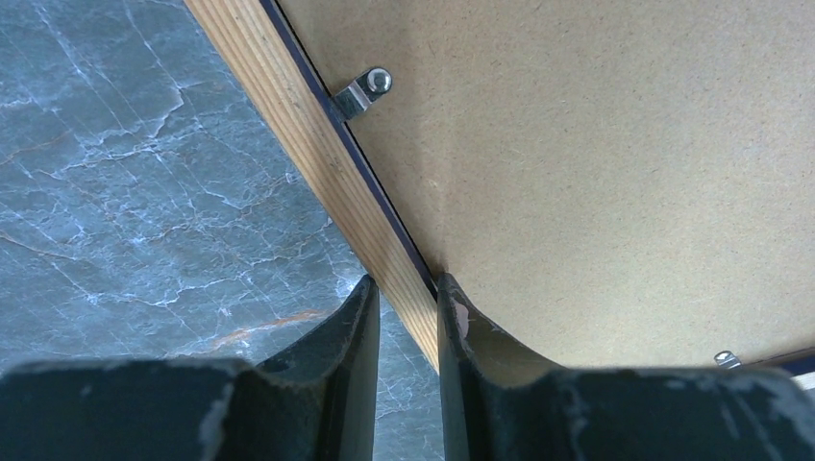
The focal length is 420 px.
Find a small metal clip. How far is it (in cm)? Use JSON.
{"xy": [372, 84], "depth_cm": 11.7}
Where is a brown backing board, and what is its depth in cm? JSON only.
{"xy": [586, 134], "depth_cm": 12.8}
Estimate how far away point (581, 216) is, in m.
0.147
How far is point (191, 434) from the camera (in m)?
0.031
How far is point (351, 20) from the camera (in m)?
0.108
